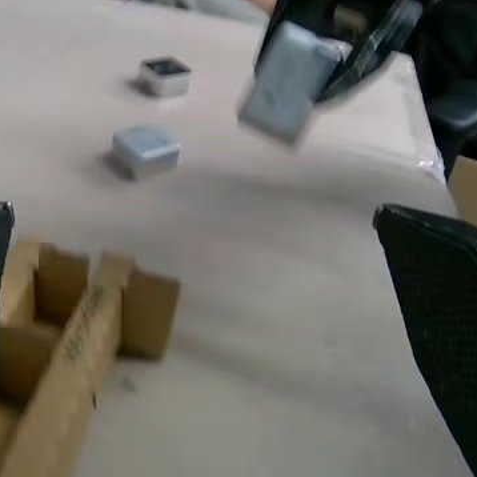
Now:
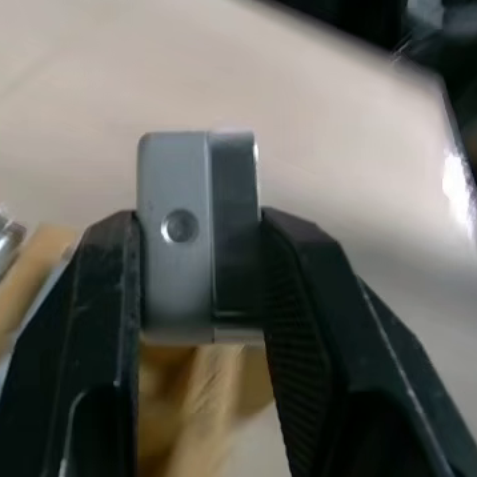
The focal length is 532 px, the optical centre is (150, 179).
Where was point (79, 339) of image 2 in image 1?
on the gripper
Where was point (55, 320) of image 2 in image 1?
on the gripper
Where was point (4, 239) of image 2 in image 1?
out of view
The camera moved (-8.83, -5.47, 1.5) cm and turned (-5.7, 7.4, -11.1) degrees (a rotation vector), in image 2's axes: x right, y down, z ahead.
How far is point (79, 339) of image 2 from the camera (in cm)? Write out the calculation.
Same point in image 1: it moves with the camera, so can't triangulate
Depth by eye ≈ 6.4 cm
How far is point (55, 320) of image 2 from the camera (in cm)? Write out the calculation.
Same point in image 1: it moves with the camera, so can't triangulate
Depth by eye ≈ 6.8 cm
